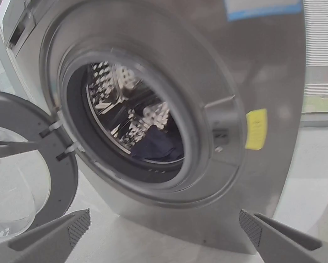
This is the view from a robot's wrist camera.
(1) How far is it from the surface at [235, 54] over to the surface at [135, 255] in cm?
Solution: ~66.8 centimeters
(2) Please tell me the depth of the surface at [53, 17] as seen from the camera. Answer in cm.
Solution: ~19.6 centimeters
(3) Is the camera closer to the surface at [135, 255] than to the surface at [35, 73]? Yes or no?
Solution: No
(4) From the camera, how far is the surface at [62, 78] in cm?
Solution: ~28.0 centimeters
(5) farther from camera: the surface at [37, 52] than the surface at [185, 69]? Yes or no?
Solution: Yes
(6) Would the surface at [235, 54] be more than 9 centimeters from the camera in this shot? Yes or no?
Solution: Yes
